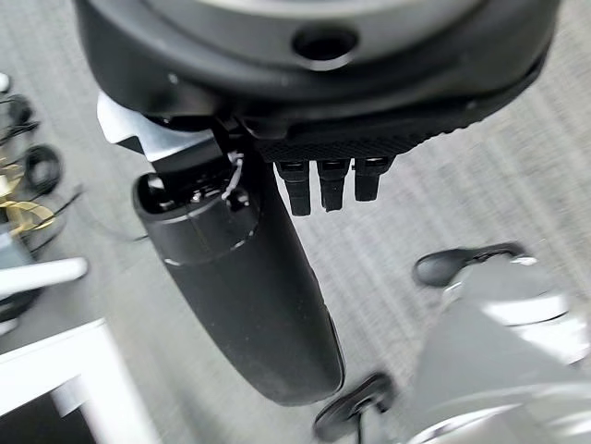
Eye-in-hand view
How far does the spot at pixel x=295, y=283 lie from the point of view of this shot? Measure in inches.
3.3
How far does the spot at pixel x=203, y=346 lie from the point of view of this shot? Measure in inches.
28.7
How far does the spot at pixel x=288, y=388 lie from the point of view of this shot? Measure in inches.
4.2
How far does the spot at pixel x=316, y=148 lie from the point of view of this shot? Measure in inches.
2.7
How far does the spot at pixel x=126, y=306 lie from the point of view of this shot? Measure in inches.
31.3
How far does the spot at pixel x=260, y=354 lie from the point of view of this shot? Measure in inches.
3.6
